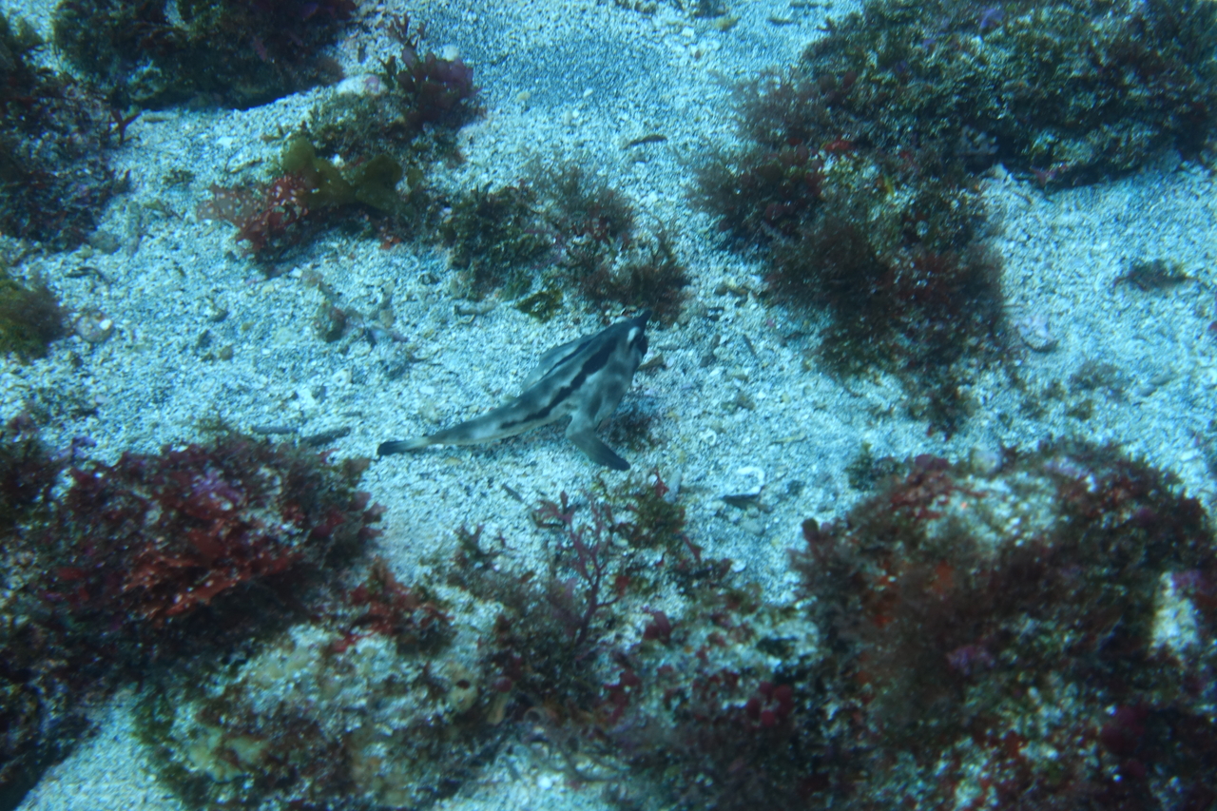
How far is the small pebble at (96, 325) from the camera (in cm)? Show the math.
Opposite edges: (73, 327), (115, 327)
Actual size ≈ 3.7 cm
Size in pixels = 115 - 73 = 42 px
Focal length ≈ 1590 px
Depth = focal length · actual size / size in pixels = 1590 · 3.7 / 42 = 140.1 cm
